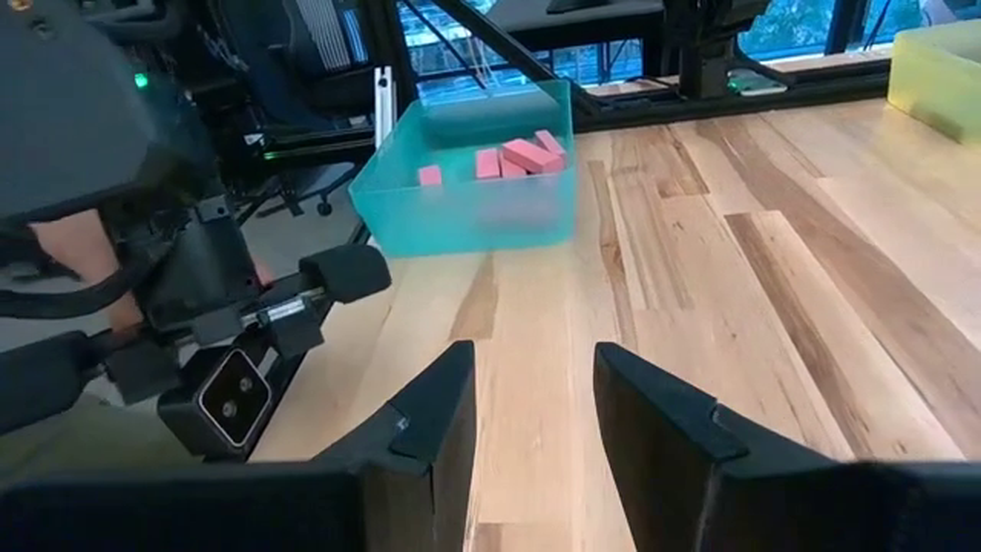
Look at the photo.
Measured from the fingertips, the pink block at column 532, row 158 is 16.0 inches away.
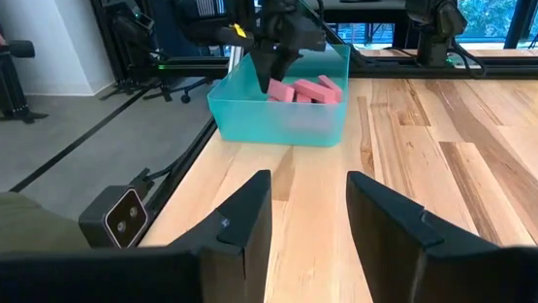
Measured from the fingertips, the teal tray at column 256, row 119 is 12.3 inches away.
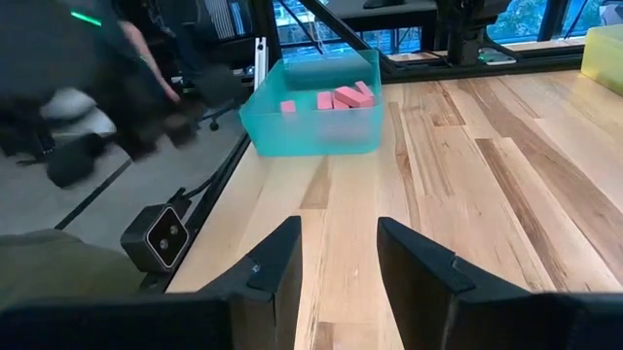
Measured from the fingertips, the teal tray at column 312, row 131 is 12.0 inches away.
